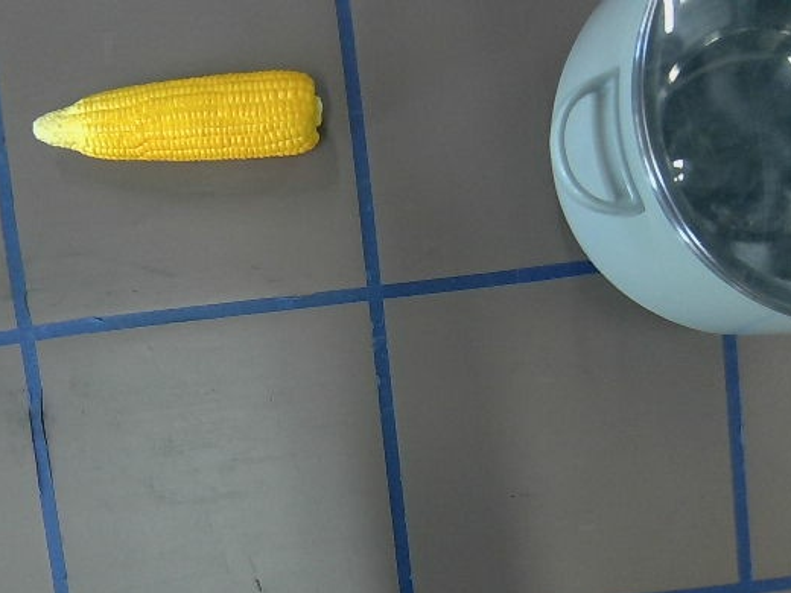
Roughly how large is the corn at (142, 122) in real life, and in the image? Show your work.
Physical size: about 18.4 cm
Edges: (34, 130), (322, 110)
Size in pixels = sqrt((322 - 34)^2 + (130 - 110)^2) = 289 px
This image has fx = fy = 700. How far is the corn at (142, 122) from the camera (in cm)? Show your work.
Distance = focal length * physical size / size in pixels = 700 * 18.4 / 289 = 44.6 cm
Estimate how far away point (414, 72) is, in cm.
47.1
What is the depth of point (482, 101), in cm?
47.2
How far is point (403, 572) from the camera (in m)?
0.49
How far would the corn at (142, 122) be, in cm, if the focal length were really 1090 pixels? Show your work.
Distance = focal length * physical size / size in pixels = 1090 * 18.4 / 289 = 69.4 cm
